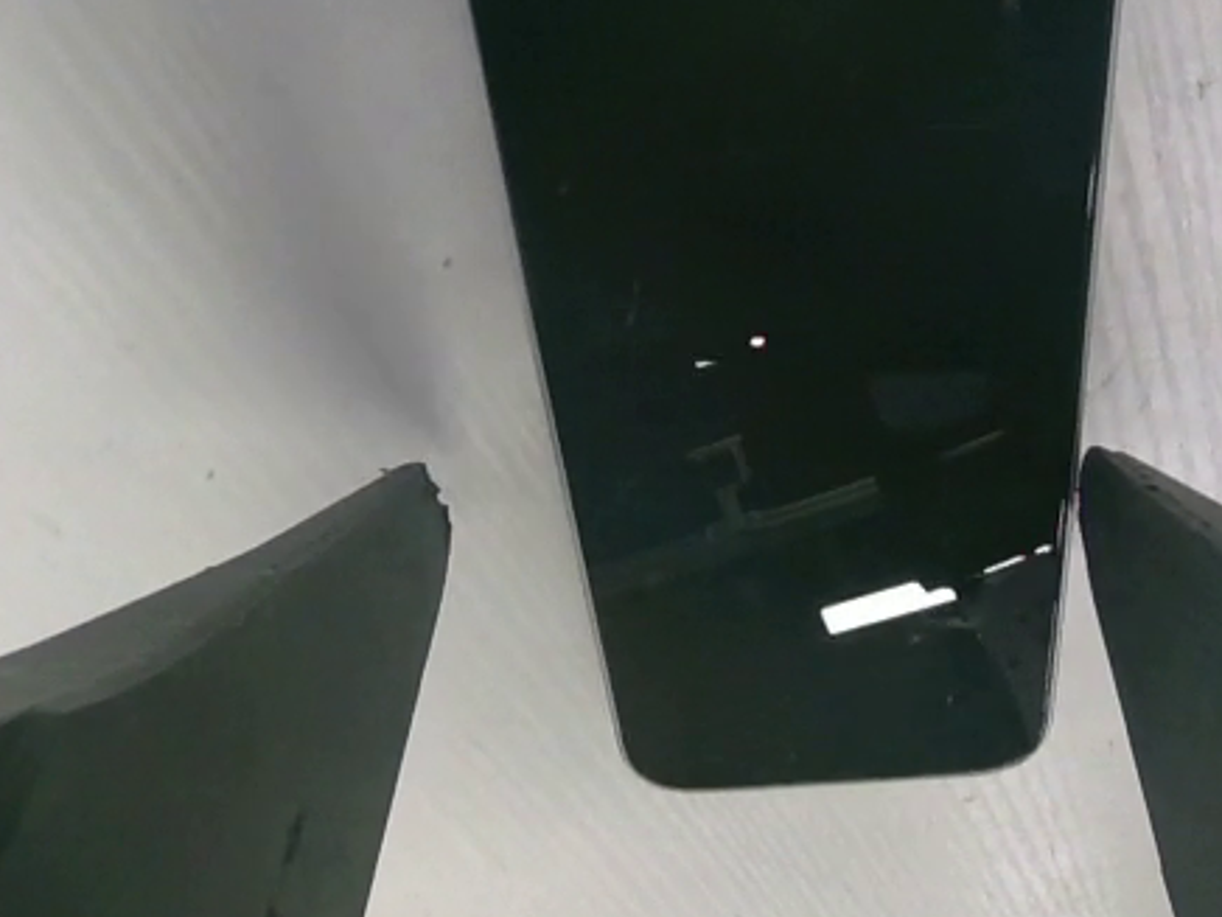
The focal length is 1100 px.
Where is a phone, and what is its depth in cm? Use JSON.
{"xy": [802, 85], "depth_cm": 12.3}
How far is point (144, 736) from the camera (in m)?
0.077
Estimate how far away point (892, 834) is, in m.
0.211
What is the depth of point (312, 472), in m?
0.162
